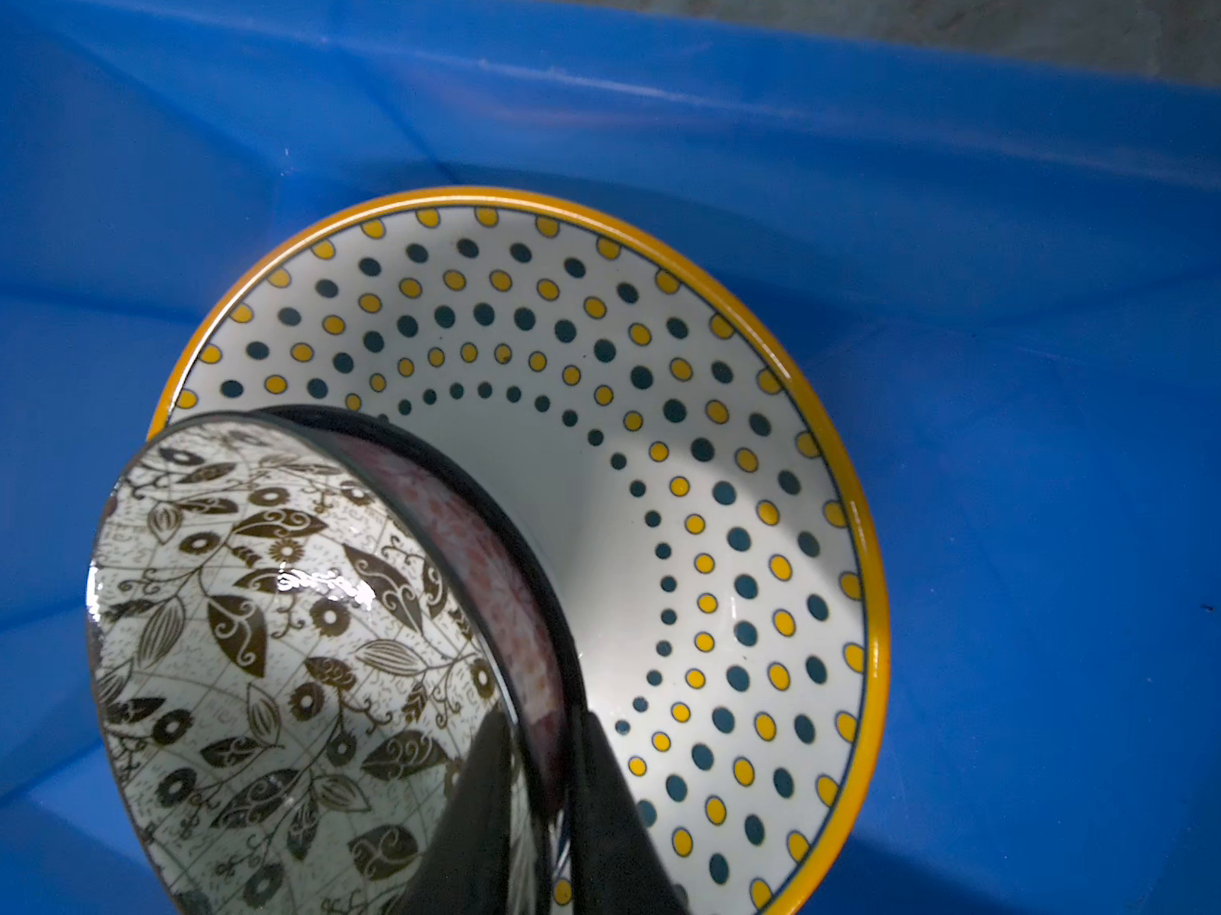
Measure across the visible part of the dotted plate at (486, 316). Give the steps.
True size ≈ 17.5 cm
Opposite edges: (298, 237), (877, 748)
Size in the image = √((877 − 298)² + (748 − 237)²) = 772 px
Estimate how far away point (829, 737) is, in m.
0.12
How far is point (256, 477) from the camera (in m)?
0.12
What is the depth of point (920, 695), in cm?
16.2
